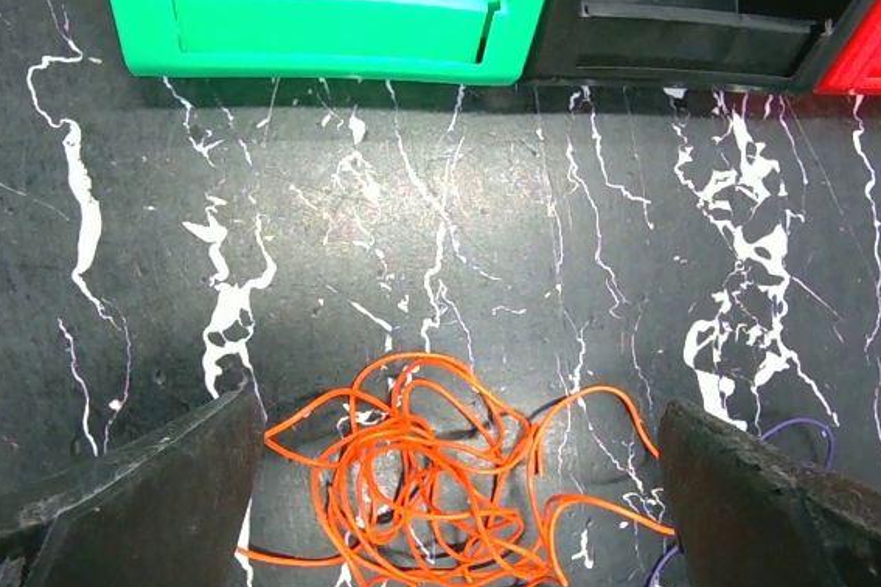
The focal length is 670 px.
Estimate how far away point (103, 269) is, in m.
0.216
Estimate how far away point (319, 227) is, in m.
0.235
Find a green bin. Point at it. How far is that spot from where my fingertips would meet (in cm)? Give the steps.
Where the fingertips would meet: pixel (454, 406), depth ≈ 14.9 cm
Green bin: pixel (208, 25), depth ≈ 18.5 cm
Ahead = object depth − fingertip depth = 18.5 − 14.9 = 3.6 cm
Right of the fingertips ≈ -6.9 cm
Down from the fingertips ≈ -10.1 cm
Distance = √(ahead² + right² + down²) = √(3.6² + (-6.9)² + (-10.1)²) = 12.8 cm
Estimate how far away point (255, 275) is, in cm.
23.0
